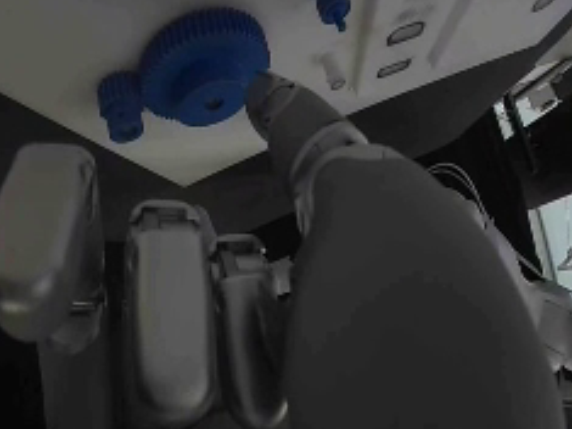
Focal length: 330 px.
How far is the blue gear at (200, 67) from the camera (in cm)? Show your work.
Real size ≈ 5.1 cm
Edge pixels: (167, 118), (238, 10)
Size in pixels = √((238 − 167)² + (118 − 10)²) = 129 px
Distance = focal length × real size / size in pixels = 330 × 5.1 / 129 = 13.0 cm
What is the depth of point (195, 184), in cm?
30.0
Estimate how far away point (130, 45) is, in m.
0.116
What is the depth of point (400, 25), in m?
0.160
